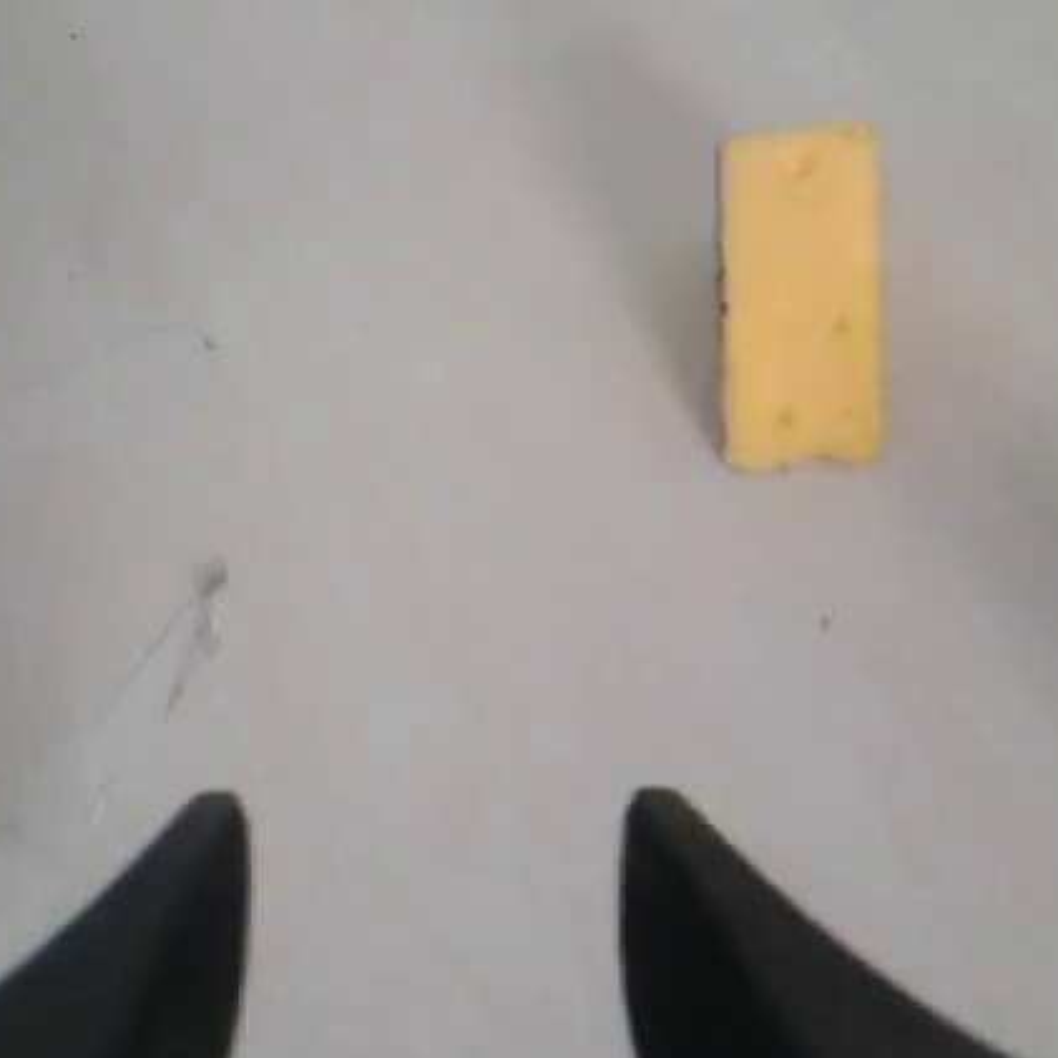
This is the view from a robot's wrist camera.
How much jaw opening does the yellow sponge require in mm?

approximately 33 mm

Estimate the actual length of the yellow sponge. In mm, please.

approximately 72 mm

what is distance of the yellow sponge to the camera
In mm, please.

approximately 264 mm

